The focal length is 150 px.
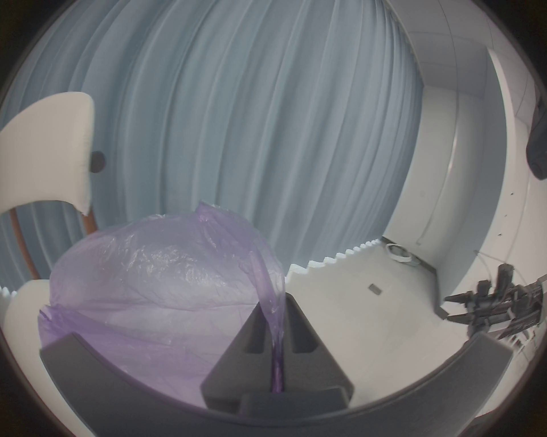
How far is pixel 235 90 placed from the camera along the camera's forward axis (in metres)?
0.370

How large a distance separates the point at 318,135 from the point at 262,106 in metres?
0.333

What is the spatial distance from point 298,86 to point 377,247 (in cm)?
208.4

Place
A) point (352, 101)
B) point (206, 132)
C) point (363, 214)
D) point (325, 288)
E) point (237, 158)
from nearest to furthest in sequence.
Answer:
point (206, 132), point (237, 158), point (352, 101), point (325, 288), point (363, 214)

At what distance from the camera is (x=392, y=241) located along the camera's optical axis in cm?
181.5

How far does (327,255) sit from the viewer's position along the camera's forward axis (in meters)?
1.184

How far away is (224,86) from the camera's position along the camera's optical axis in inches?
12.62

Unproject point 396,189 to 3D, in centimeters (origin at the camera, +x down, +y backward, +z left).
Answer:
(-35.8, -144.4, -148.0)

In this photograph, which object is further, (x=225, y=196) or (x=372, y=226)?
(x=372, y=226)

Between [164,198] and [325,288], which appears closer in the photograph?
[164,198]

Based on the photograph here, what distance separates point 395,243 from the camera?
178.7 cm

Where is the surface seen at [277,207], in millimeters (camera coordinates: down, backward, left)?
(-50, -626, -18)

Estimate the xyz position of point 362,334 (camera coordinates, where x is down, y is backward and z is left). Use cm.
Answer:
(65.1, -62.0, -50.2)

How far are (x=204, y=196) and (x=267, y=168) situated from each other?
10.34 inches

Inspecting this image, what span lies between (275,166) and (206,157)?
0.869 ft

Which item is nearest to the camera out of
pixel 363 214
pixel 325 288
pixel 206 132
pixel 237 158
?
pixel 206 132

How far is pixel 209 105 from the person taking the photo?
31.8cm

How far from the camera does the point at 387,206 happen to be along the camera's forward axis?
1.470 m

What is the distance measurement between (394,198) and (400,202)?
12.39 inches

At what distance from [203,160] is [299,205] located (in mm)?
495

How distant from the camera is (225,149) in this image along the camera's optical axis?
1.494 feet

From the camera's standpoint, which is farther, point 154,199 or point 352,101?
point 352,101

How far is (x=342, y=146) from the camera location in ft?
2.389
